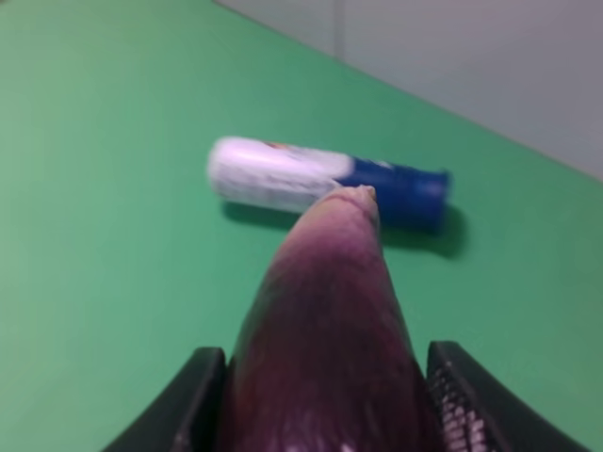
camera range to pixel (x=431, y=126) ... 48.2 centimeters
3D dist pixel (x=431, y=126) to pixel (x=309, y=204) ... 14.8 centimeters
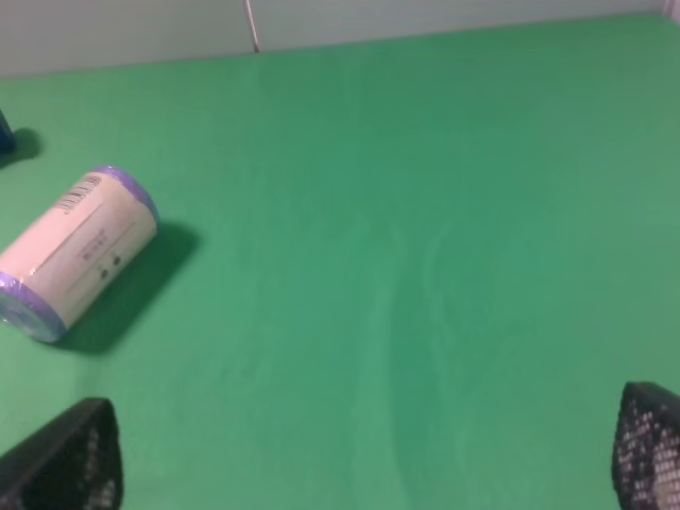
camera range to pixel (x=375, y=227) ... 47.9 centimeters
3D dist pixel (x=375, y=227) to pixel (x=510, y=186) ... 11.1 centimeters
